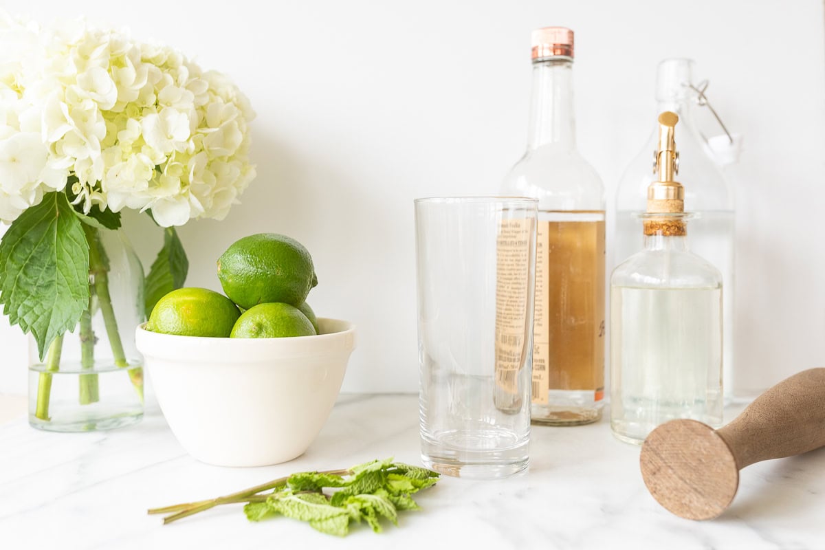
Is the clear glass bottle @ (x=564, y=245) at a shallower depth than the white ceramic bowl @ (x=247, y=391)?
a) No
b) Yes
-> a
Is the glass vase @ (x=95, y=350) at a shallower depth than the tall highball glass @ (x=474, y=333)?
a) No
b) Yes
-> a
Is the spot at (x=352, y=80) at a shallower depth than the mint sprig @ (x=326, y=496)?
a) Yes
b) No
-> b
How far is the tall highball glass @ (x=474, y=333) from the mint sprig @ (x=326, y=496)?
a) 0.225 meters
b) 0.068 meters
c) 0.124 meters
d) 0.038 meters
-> c
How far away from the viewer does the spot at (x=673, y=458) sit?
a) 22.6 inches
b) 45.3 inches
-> a
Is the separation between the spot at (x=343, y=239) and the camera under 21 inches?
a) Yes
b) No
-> b
